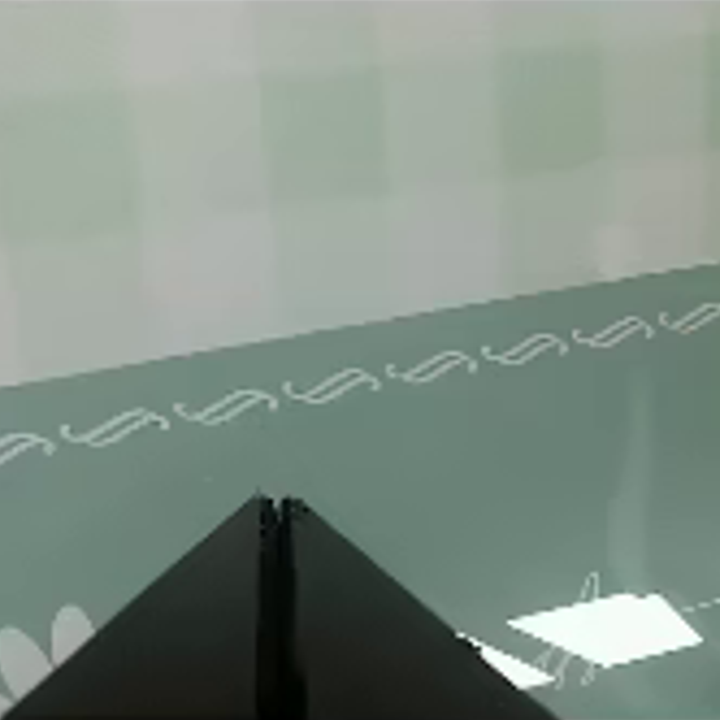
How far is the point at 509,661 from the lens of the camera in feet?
1.27

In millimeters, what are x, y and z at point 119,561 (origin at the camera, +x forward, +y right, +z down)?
(321, -75, 63)

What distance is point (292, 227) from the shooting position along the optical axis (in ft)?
1.06

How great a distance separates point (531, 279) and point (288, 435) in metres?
0.10

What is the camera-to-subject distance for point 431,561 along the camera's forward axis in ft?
1.20

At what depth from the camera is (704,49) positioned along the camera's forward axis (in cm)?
36.6

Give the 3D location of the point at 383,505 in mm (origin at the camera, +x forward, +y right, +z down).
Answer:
(353, 8, 49)

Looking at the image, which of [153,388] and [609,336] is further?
[609,336]

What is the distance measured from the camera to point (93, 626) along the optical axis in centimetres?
32.2

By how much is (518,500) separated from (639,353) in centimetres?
6.9

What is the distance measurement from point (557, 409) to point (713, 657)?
5.24 inches

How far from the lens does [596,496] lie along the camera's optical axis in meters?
0.39

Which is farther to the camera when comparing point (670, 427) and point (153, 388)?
point (670, 427)

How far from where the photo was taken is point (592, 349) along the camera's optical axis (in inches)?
14.67

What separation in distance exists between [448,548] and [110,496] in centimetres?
12.1

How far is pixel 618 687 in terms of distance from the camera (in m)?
0.41

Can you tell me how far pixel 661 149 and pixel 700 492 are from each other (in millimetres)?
131

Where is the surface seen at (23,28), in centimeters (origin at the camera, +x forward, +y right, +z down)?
(28.2, -9.2, -9.1)

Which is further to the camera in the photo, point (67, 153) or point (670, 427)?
point (670, 427)

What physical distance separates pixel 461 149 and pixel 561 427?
106 millimetres

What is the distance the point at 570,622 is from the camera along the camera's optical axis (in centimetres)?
39.2
